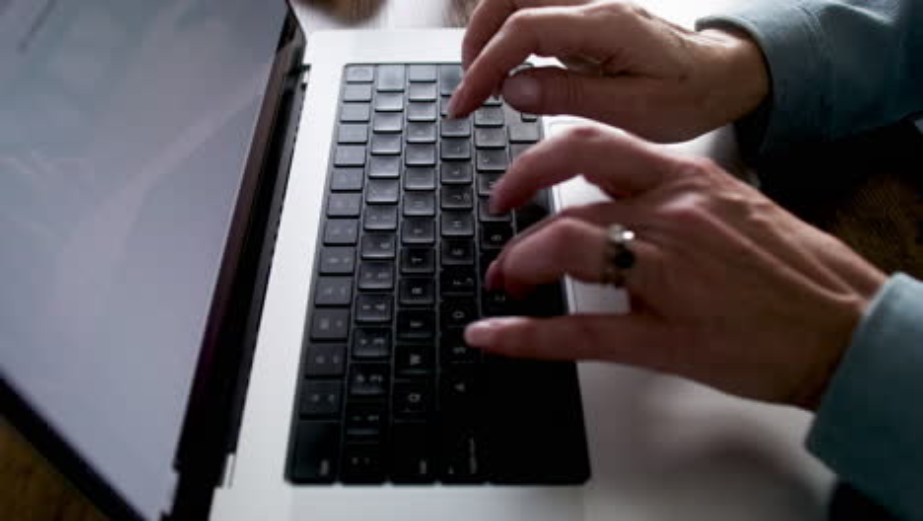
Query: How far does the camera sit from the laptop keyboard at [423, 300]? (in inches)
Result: 19.3 in from the camera.
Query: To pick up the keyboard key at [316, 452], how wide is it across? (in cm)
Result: Best guess: 3.2 cm.
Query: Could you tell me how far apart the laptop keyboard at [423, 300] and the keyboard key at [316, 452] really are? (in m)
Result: Looks like 0.109 m.
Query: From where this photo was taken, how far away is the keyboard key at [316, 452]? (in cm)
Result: Estimated at 43.7 cm.
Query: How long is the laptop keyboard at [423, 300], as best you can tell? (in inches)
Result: Probably 9.6 in.
